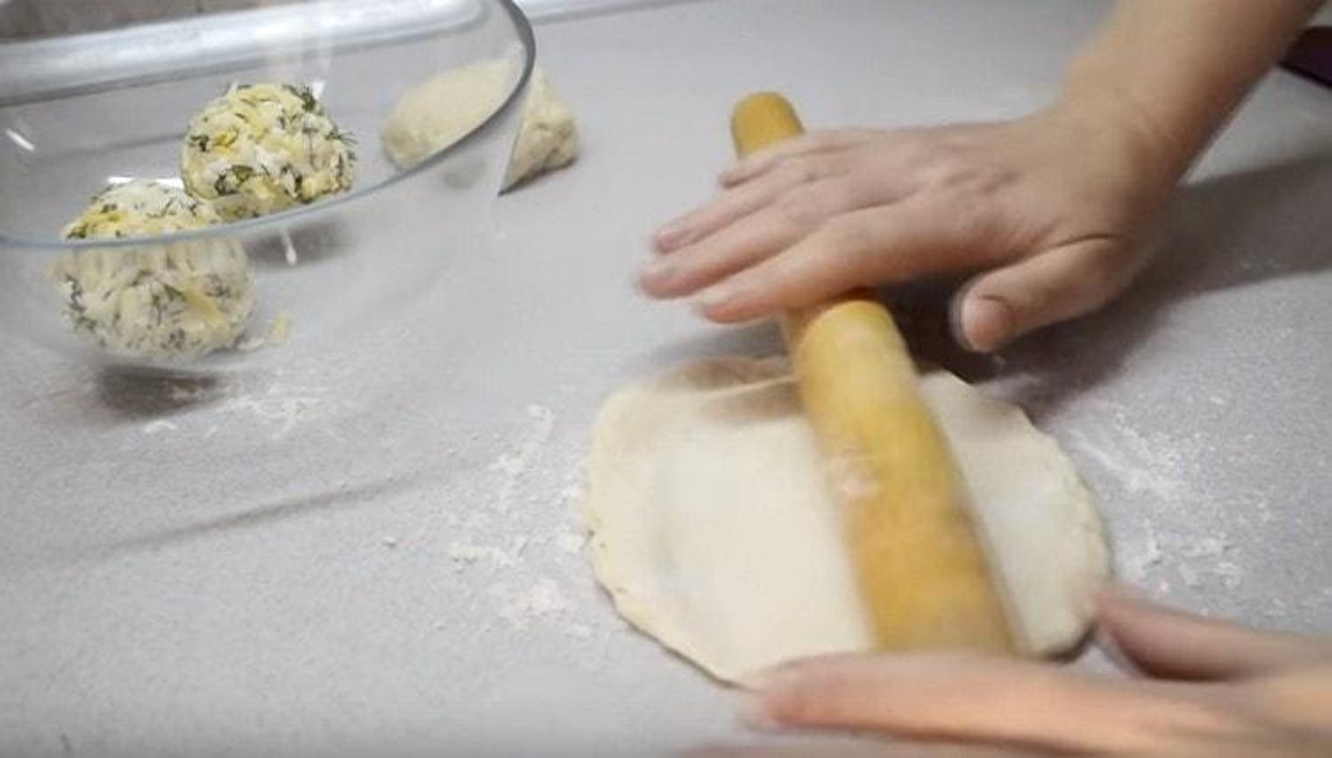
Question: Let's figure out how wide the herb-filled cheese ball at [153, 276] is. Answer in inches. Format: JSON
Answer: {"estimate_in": 2.4}

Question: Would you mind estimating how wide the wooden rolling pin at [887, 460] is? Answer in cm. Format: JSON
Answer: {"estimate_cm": 3.6}

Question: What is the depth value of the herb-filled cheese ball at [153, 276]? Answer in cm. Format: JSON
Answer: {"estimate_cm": 82.8}

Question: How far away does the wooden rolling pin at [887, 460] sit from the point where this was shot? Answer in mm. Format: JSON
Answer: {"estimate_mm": 762}

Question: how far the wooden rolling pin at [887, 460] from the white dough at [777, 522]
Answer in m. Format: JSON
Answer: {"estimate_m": 0.056}

